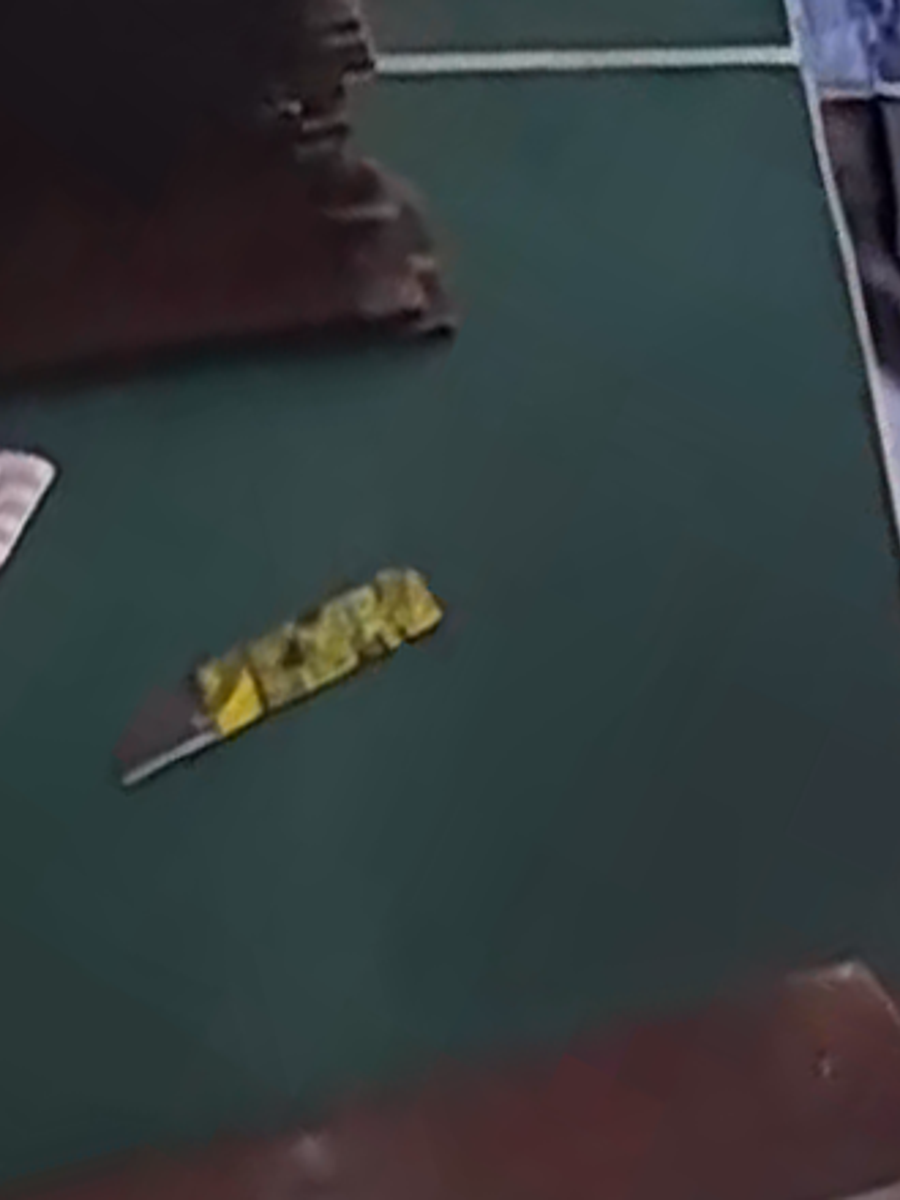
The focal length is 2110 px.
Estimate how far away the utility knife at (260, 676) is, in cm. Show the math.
Edges: (116, 753), (432, 592)
Actual size across the line of sight: about 7.2 cm
Size in pixels = sqrt((432 - 116)^2 + (753 - 592)^2) = 355 px
Distance from the camera = focal length * actual size / size in pixels = 2110 * 7.2 / 355 = 42.8 cm
